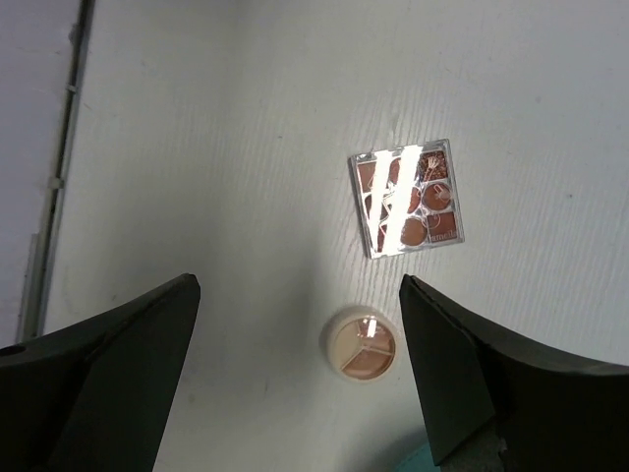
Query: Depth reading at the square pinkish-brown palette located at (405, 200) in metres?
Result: 0.264
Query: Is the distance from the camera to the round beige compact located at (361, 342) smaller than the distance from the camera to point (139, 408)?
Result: no
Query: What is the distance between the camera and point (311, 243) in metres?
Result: 0.263
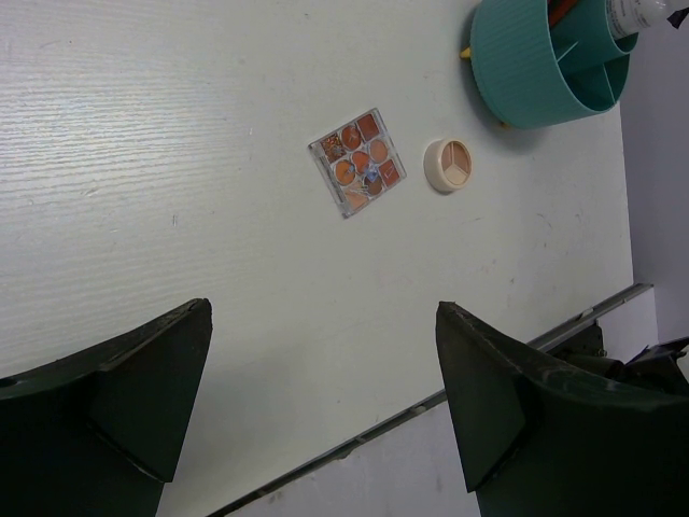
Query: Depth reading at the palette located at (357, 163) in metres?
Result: 0.347
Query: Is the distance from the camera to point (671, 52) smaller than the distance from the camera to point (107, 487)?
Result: no
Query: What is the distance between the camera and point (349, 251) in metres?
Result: 0.349
